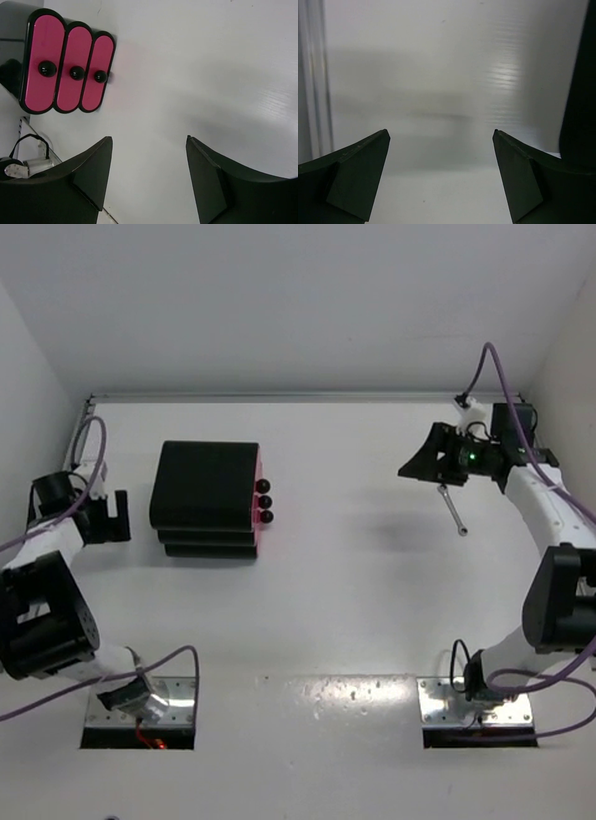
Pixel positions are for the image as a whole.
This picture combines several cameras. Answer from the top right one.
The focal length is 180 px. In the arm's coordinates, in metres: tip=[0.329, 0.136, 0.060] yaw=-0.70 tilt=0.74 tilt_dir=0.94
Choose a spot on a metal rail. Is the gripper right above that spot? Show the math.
Metal rail: pixel (314, 79)
Going straight down, the gripper lands at: (445, 123)
Error right in the image ≈ -0.144 m
Error up in the image ≈ 0.049 m
Image right, in the arm's axes = (cos(yaw), sin(yaw)) = (cos(-0.70), sin(-0.70)) = (0.765, -0.644)
Image up, in the arm's axes = (-sin(yaw), cos(yaw)) = (0.644, 0.765)
Move = error right × image right + error up × image up = -0.144 × (0.765, -0.644) + 0.049 × (0.644, 0.765) = (-0.079, 0.130) m
Target = tip + move = (0.329, 0.136) + (-0.079, 0.130) = (0.250, 0.266) m
Length of the move = √((-0.079)² + 0.130²) = 0.152 m
Lined up (within 0.02 m)? 0.152 ≥ 0.02, so no
